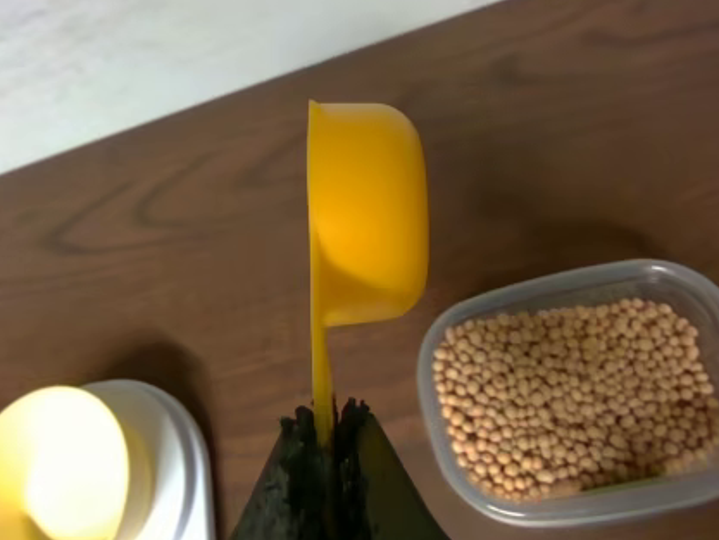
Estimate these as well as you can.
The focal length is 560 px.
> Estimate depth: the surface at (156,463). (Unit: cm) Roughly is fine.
34cm
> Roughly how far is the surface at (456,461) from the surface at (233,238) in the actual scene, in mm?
256mm
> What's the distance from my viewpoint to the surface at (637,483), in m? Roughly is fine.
0.27m
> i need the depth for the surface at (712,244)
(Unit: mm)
379mm
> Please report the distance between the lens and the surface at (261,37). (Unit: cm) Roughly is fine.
48cm
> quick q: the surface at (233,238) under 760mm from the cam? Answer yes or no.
yes
